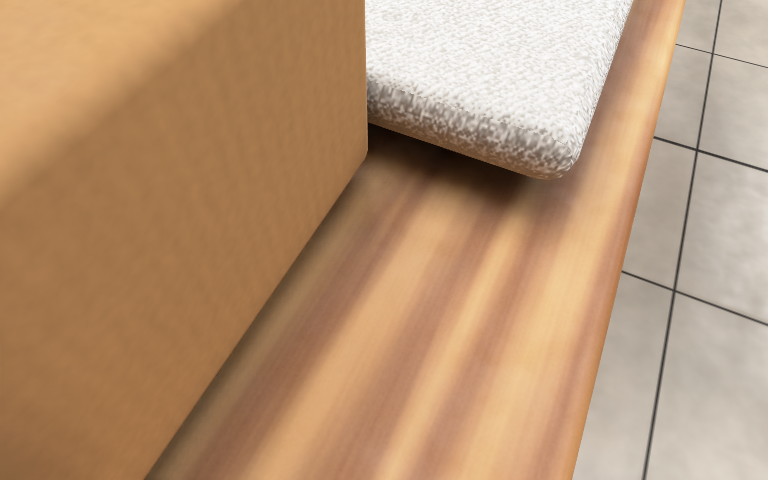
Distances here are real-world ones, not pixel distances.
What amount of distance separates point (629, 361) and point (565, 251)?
877 mm

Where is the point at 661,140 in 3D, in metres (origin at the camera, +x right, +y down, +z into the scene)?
(0.789, -0.283, 1.429)

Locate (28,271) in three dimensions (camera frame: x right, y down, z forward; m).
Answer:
(-0.086, 0.008, 0.122)

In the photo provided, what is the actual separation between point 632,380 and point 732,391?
19.8 cm

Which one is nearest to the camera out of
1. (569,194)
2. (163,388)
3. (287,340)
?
(163,388)

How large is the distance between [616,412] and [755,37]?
1512 millimetres

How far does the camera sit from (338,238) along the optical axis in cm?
31.2

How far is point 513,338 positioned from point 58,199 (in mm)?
223

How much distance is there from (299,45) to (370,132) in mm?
171

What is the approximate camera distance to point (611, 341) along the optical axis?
1.074 metres

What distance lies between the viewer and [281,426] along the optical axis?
0.247 meters

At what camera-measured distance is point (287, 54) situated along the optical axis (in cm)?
19.2

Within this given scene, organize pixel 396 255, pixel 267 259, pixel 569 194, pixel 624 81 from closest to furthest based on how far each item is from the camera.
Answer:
pixel 267 259 < pixel 396 255 < pixel 569 194 < pixel 624 81

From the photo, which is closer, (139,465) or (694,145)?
(139,465)

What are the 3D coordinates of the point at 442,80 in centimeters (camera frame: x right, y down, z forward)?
(3.6, -9.9, 31.1)

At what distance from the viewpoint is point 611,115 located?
38.0 cm

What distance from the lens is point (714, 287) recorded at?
3.784 ft

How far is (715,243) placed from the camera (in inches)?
48.22

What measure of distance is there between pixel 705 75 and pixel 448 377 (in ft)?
5.808

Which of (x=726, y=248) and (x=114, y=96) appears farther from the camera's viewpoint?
(x=726, y=248)

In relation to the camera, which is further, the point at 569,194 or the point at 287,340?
the point at 569,194

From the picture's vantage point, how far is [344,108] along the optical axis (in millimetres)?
259

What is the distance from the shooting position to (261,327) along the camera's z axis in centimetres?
27.7
